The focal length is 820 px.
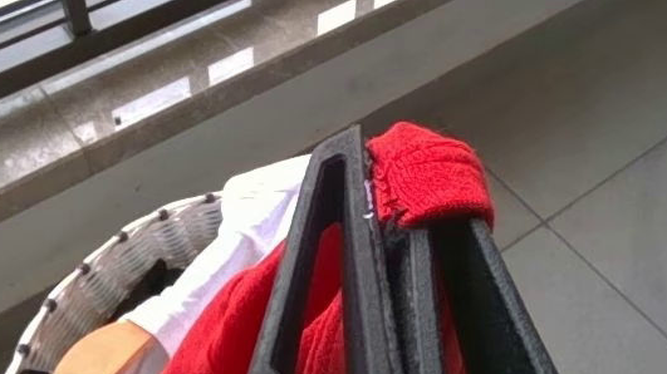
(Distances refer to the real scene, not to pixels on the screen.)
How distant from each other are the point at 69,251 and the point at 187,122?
205mm

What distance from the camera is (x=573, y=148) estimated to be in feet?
3.99

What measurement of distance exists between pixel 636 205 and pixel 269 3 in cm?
59.0

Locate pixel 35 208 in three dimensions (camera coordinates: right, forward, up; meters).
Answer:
(-0.310, 0.840, -0.023)

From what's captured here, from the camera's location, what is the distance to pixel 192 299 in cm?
63.8

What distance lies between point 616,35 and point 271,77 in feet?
2.34

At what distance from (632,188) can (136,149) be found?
0.71m

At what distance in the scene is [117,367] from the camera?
609mm

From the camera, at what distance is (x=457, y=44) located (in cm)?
116.0

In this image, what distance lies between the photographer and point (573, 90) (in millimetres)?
1287

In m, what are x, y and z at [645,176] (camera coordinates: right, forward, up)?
(0.449, 1.194, 0.016)

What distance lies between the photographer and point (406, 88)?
3.772 feet

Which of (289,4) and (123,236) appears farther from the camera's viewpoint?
(289,4)

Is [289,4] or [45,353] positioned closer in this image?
[45,353]

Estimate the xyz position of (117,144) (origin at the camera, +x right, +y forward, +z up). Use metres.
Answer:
(-0.223, 0.837, 0.044)

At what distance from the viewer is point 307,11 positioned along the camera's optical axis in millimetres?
960

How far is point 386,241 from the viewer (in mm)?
100

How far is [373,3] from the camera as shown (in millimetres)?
977

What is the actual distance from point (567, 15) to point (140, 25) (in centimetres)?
73.5

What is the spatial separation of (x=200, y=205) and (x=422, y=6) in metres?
0.45
